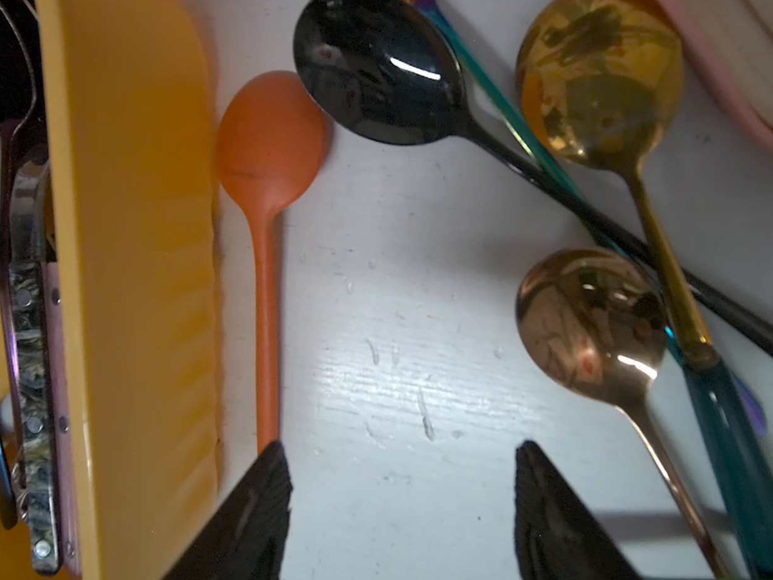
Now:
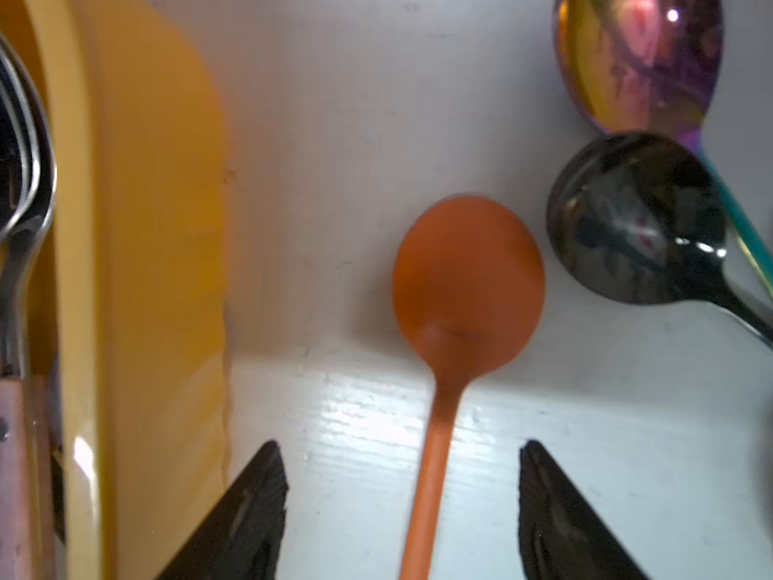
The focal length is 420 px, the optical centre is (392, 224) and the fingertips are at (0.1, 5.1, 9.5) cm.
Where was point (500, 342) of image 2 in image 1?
[288, 180]
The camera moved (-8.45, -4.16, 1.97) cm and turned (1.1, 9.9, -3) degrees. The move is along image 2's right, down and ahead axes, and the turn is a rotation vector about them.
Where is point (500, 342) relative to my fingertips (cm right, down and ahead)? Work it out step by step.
Same point in image 1: (288, 180)
Lens distortion: small
Without the rotation = (288, 180) rotated by (-1.1, -9.9, 3) degrees = (209, 178)
Disparity in x = 209 - 500 = -291 px
Pixels from centre = 209 - 392 = -183 px
Depth = (focal length × move right - pixels from centre × move ahead) / disparity = (420 × (-8.45) - (-183) × 1.97) / (-291) = (-3549 - (-360.51)) / (-291) = -3188.49 / (-291) = 11.0 cm
Right of the camera ≈ 2.8 cm
Down from the camera ≈ 2.9 cm
From the fingertips = (right, down, depth) - fingertips = (2.8, 2.9, 11.0) - (0.1, 5.1, 9.5) = (2.7, -2.2, 1.5) cm
Would the fingertips close on that exact spot? no
